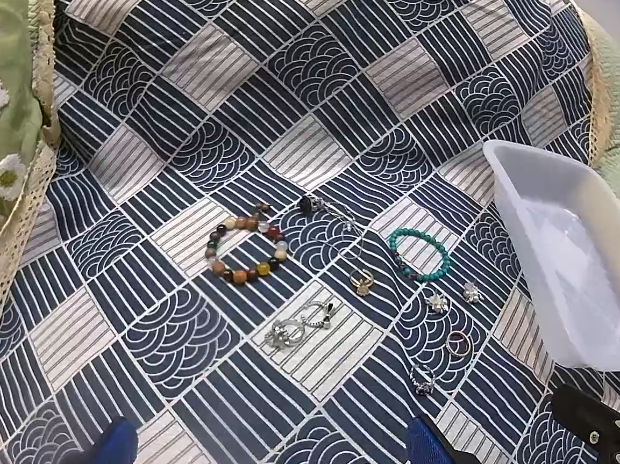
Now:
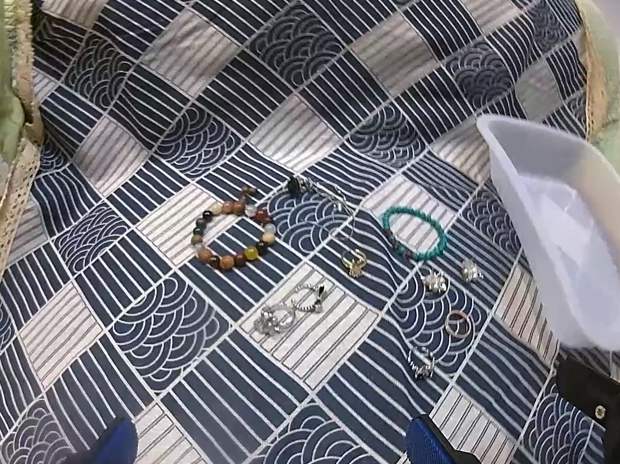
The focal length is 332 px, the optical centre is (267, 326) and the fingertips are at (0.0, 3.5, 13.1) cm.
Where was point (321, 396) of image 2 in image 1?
[327, 408]
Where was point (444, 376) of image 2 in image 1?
[443, 392]
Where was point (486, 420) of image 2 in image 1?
[483, 434]
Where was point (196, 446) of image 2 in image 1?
[206, 452]
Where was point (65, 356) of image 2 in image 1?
[76, 360]
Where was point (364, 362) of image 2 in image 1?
[368, 377]
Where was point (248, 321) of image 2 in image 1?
[260, 334]
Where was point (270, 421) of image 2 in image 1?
[278, 431]
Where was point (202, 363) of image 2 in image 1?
[213, 373]
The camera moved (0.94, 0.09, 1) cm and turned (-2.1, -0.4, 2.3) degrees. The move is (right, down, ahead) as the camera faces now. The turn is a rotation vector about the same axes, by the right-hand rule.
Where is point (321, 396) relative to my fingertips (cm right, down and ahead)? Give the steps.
Same point in image 1: (327, 408)
Lens distortion: too large to triangulate
Estimated depth ≈ 20.7 cm
Right of the camera = (x − centre x) × depth / focal length = (321 − 267) × 20.7 / 332 = 3.4 cm
Down from the camera = (y − centre y) × depth / focal length = (396 − 326) × 20.7 / 332 = 4.4 cm
From the fingertips = (right, down, depth) − fingertips = (3.4, 4.4, 20.7) − (0.0, 3.5, 13.1) = (3.4, 0.9, 7.6) cm
Between the fingers? no
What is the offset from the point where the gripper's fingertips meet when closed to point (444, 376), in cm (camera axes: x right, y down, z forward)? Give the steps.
Same point in image 1: (443, 392)
Lens distortion: too large to triangulate
Estimated depth ≈ 20.6 cm
Right of the camera ≈ 12.3 cm
Down from the camera ≈ 3.5 cm
From the fingertips = (right, down, depth) − fingertips = (12.3, 3.5, 20.6) − (0.0, 3.5, 13.1) = (12.3, 0.0, 7.5) cm
Between the fingers? no
